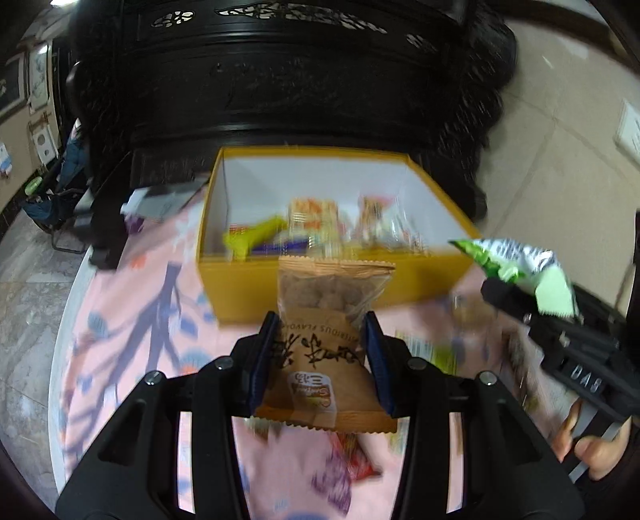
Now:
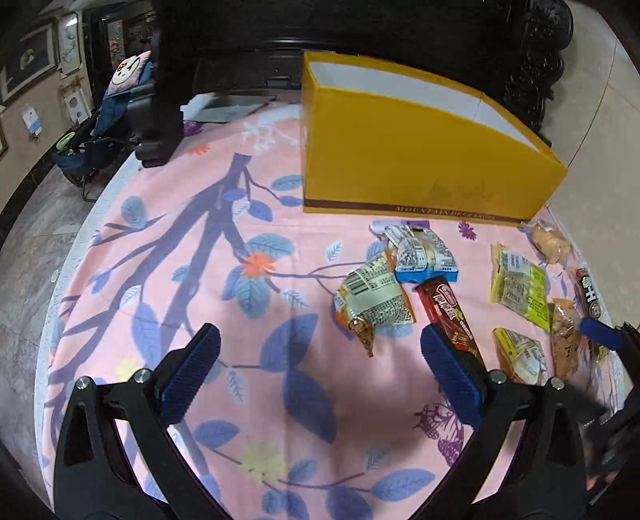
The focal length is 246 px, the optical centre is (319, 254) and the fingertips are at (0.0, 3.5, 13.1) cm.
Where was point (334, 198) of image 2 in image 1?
[239, 319]
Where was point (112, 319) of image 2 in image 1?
[100, 414]
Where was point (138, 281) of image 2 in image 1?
[112, 385]
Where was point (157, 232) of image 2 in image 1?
[118, 347]
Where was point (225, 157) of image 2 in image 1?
[159, 270]
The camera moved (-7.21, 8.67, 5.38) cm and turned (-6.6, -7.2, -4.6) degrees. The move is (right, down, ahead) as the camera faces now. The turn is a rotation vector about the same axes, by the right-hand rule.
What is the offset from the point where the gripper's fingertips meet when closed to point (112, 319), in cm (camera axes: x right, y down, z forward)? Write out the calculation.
In image 1: (100, 414)
Lens distortion: too large to triangulate
Depth by eye ≈ 14.3 cm
Right of the camera ≈ -17.0 cm
Down from the camera ≈ 5.3 cm
From the fingertips = (right, down, depth) − fingertips = (-17.0, 5.3, 14.3) − (0.0, 3.5, 13.1) = (-17.0, 1.8, 1.2) cm
Would the fingertips close on that exact spot? no
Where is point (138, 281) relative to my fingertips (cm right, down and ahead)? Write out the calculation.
In image 1: (112, 385)
Lens distortion: too large to triangulate
Depth by eye ≈ 16.7 cm
Right of the camera ≈ -15.4 cm
Down from the camera ≈ 2.3 cm
From the fingertips = (right, down, depth) − fingertips = (-15.4, 2.3, 16.7) − (0.0, 3.5, 13.1) = (-15.4, -1.2, 3.6) cm
Would the fingertips close on that exact spot? no
